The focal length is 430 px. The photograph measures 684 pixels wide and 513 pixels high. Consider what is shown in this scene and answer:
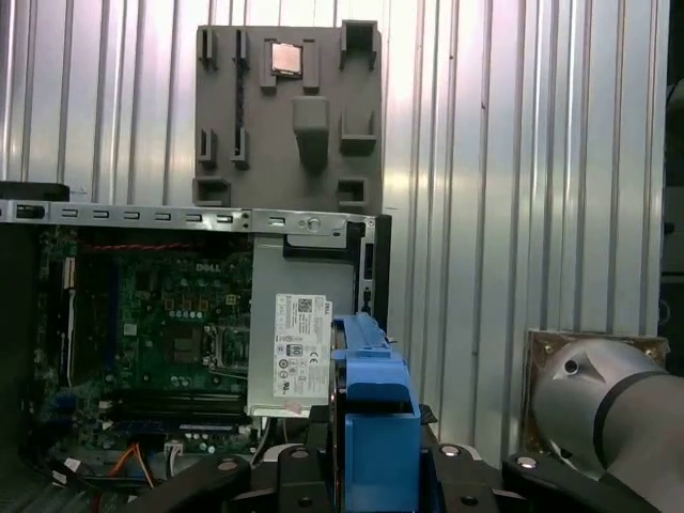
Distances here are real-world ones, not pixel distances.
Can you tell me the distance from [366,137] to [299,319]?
21.7cm

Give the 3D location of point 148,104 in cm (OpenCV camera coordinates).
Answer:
(-21.7, -17.8, 47.8)

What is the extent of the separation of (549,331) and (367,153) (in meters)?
0.291

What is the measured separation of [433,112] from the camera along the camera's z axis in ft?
1.614

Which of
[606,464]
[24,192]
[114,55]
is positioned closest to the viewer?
[24,192]

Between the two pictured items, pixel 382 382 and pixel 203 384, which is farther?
pixel 203 384

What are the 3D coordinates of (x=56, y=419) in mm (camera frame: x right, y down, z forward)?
(-302, 168, 446)

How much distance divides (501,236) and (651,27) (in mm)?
312

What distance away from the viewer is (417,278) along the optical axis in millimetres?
486

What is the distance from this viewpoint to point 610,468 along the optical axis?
1.112 ft

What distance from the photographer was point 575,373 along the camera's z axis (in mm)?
440

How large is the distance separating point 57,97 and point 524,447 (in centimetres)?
66.6

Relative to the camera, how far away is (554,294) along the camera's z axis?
1.612 feet

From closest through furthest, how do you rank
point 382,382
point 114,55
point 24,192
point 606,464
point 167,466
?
1. point 382,382
2. point 24,192
3. point 606,464
4. point 167,466
5. point 114,55

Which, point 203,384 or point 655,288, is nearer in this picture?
point 203,384

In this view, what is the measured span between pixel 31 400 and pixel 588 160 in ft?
2.216

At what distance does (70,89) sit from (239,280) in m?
0.293

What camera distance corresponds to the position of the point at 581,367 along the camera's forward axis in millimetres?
441

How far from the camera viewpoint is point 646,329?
0.494 meters

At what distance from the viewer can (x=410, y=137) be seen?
0.488 meters

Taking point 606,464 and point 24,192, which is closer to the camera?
point 24,192

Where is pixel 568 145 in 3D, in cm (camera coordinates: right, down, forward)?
(27.0, -13.7, 49.7)

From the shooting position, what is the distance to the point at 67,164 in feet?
1.552
